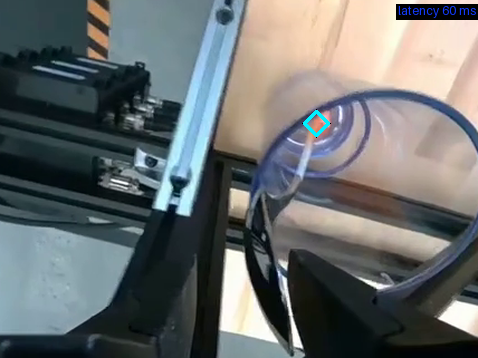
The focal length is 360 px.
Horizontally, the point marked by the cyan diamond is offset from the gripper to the right.
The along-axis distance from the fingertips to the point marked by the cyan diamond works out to 17.0 cm.
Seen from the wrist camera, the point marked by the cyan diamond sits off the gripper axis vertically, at 1.4 cm up.
